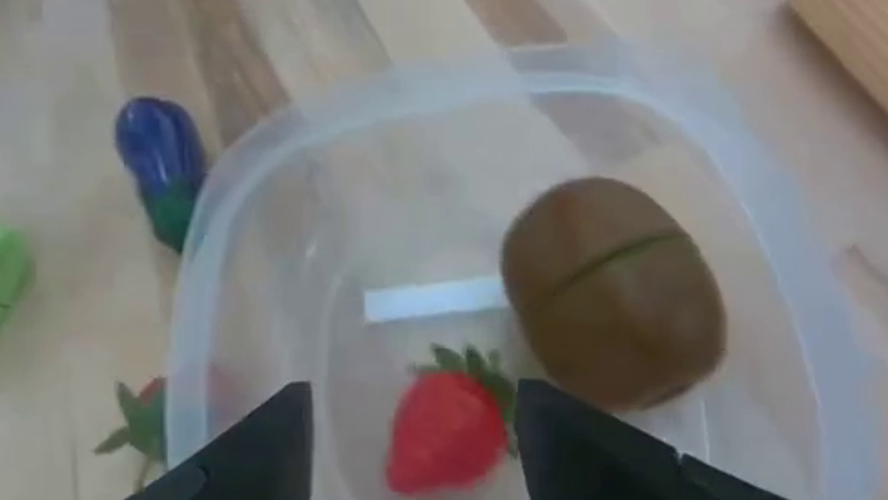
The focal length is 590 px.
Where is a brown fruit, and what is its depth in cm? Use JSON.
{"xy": [615, 298], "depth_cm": 14.5}
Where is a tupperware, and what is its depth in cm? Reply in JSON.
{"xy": [367, 194], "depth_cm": 24.2}
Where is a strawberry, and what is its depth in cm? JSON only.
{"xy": [456, 406], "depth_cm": 15.4}
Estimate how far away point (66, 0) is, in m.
0.370
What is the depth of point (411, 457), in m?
0.154
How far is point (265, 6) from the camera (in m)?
0.318
